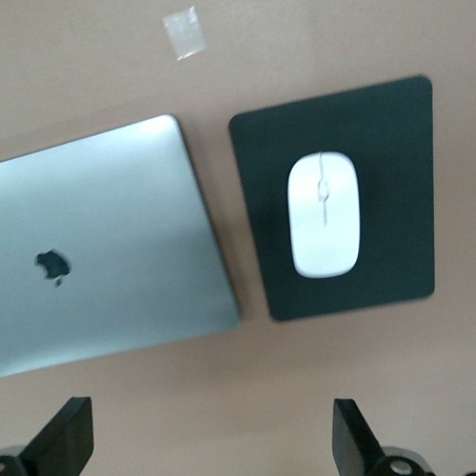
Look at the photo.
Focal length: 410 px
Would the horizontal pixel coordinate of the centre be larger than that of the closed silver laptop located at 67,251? yes
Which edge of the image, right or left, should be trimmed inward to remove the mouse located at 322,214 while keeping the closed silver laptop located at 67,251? right
